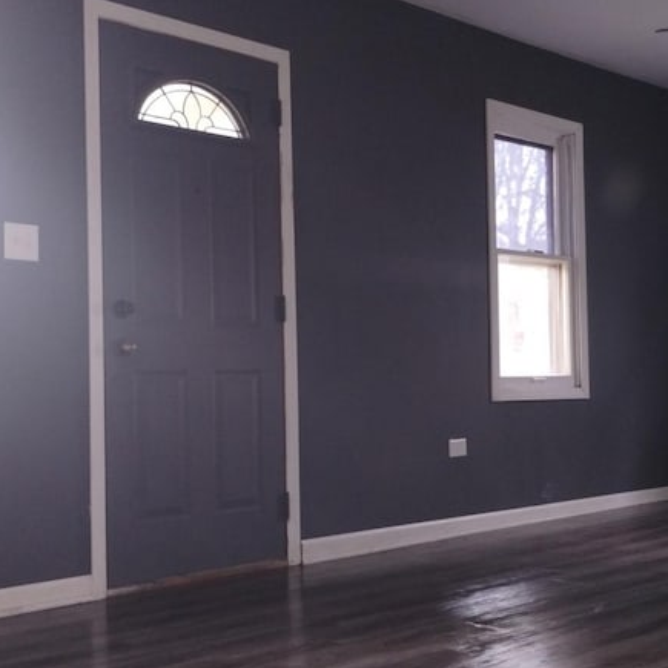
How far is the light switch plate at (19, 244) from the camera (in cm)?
378.9
